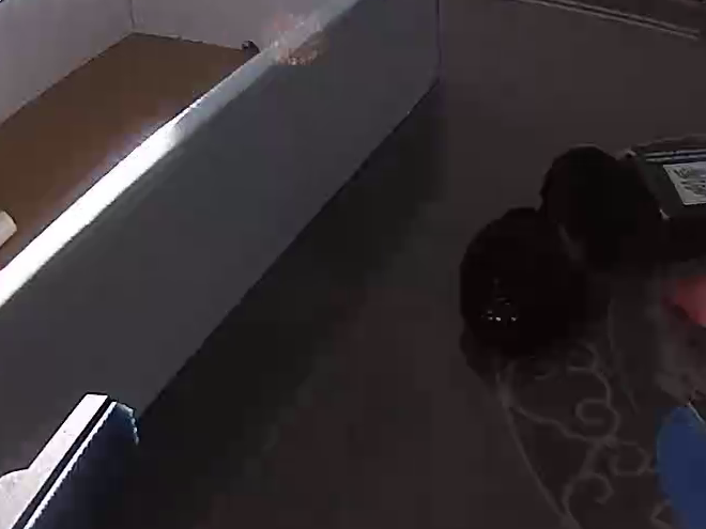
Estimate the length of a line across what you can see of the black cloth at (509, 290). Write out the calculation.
Actual size ≈ 6.5 cm
Endpoints: (470, 240), (559, 353)
Apparent size = √((559 - 470)² + (353 - 240)²) = 144 px
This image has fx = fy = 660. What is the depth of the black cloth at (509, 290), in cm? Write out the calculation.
Distance = focal length · actual size / apparent size = 660 · 6.5 / 144 = 29.8 cm
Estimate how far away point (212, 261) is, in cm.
28.9
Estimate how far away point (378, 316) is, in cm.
30.6
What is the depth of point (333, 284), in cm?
32.4
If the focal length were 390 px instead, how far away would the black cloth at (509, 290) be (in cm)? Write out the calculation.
Distance = focal length · actual size / apparent size = 390 · 6.5 / 144 = 17.6 cm
